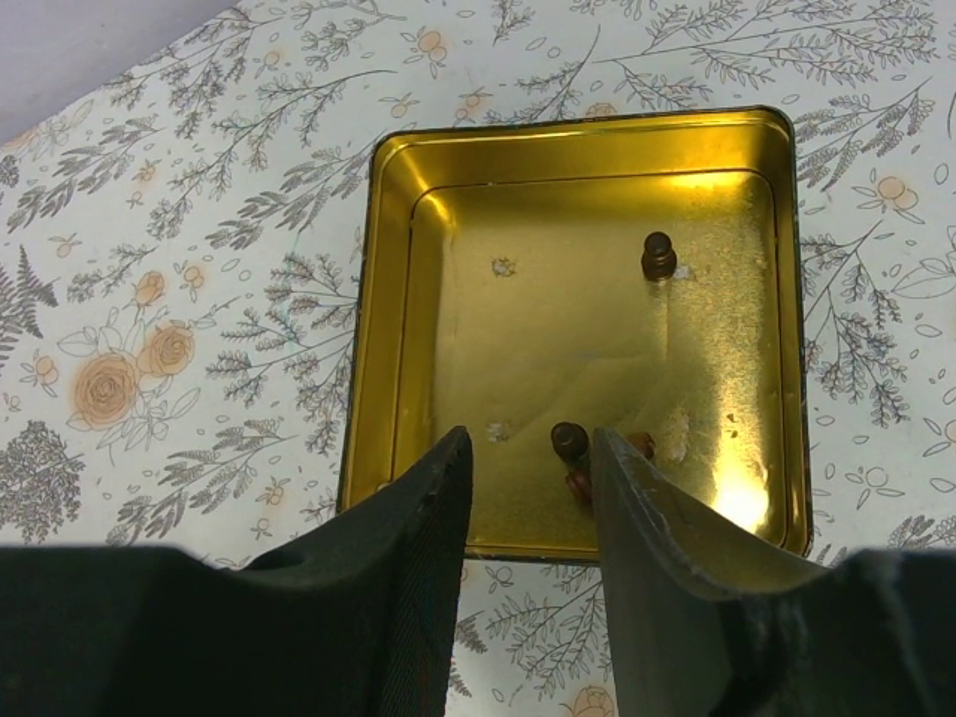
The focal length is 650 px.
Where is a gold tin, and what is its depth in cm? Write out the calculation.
Location: (390, 299)
Opposite edges: (556, 122), (578, 562)
Span in the image = sqrt((578 - 556)^2 + (562 - 122)^2) = 441 px
Physical span: about 18.0 cm
Depth = focal length * physical span / span in the image = 650 * 18.0 / 441 = 26.5 cm
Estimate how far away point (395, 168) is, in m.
0.27
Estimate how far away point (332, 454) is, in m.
0.30
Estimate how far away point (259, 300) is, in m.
0.33
